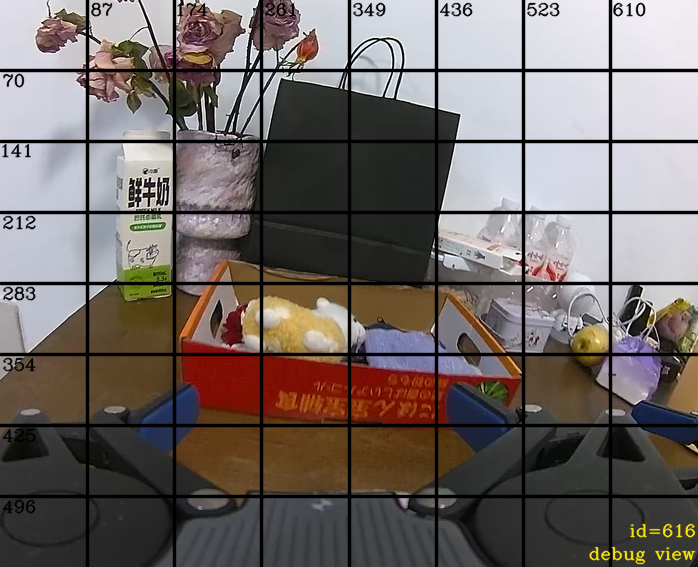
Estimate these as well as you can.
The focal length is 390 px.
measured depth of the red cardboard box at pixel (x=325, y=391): 12.9 in
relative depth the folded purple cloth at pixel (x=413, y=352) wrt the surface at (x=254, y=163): -3.5 in
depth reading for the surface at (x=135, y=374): 13.5 in
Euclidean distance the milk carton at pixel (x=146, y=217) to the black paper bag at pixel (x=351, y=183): 11.0 in
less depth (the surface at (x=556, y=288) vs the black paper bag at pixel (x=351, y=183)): The black paper bag at pixel (x=351, y=183)
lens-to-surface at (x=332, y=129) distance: 19.2 in
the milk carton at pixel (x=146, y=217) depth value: 18.1 in
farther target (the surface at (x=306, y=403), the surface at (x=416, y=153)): The surface at (x=416, y=153)
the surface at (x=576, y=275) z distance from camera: 26.0 in
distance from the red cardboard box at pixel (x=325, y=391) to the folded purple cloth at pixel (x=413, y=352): 5.3 in
